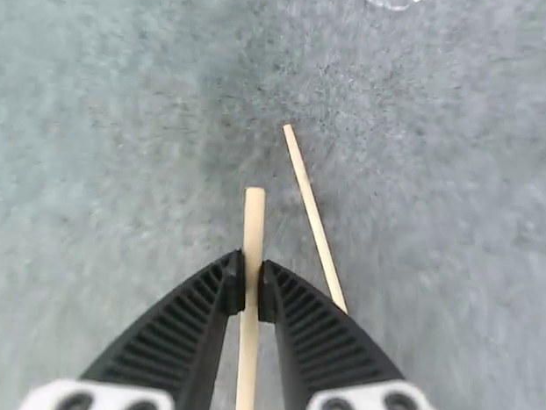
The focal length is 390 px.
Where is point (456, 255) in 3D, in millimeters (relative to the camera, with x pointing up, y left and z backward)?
(-26, -94, -201)

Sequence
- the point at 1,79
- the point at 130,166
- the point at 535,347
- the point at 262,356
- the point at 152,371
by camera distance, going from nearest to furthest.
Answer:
the point at 152,371
the point at 535,347
the point at 262,356
the point at 130,166
the point at 1,79

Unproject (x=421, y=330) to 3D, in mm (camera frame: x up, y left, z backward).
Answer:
(-66, -78, -207)

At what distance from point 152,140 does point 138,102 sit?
2.7cm

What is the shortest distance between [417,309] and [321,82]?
0.13 metres

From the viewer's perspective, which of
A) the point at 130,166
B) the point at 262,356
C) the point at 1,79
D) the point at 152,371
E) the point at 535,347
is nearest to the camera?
the point at 152,371

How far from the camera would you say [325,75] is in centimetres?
22.2

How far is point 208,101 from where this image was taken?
9.63 inches

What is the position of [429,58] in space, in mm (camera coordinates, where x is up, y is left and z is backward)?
(76, -82, -205)

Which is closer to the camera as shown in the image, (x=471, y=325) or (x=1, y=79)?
(x=471, y=325)

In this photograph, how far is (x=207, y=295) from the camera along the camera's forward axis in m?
0.11

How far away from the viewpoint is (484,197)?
19.7 centimetres

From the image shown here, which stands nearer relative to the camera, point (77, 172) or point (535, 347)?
point (535, 347)

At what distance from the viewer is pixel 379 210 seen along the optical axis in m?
0.21

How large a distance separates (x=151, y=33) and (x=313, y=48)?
109mm

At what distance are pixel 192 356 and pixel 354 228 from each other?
144 mm

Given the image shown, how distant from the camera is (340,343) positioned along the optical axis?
9.1 cm

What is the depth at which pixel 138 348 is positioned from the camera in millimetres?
89

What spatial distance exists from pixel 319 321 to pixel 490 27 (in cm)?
18.1

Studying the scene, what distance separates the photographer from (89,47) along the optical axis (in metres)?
0.27

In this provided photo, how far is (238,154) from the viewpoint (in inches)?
9.39

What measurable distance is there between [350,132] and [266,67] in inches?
2.53

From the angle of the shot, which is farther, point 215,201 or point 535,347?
point 215,201
